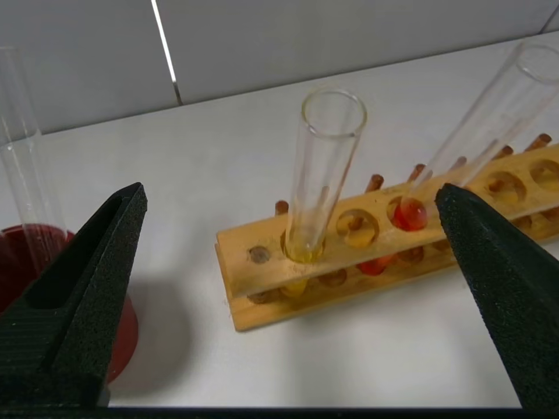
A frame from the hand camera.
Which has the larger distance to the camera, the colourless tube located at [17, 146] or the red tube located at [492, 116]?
the colourless tube
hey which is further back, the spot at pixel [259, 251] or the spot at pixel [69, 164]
the spot at pixel [69, 164]
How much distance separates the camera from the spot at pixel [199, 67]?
about 338 millimetres
